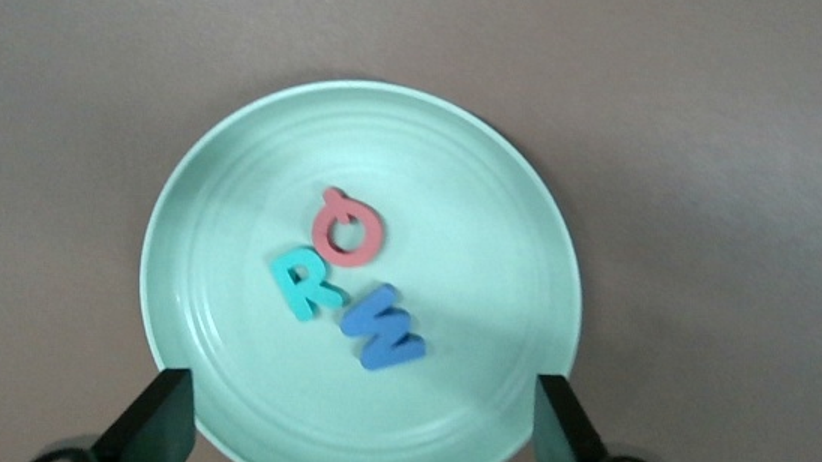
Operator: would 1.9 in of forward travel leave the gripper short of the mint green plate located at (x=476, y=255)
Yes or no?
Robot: yes
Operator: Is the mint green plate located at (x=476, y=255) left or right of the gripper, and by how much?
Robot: 45 mm to the right
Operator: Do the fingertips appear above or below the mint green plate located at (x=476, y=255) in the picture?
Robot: below
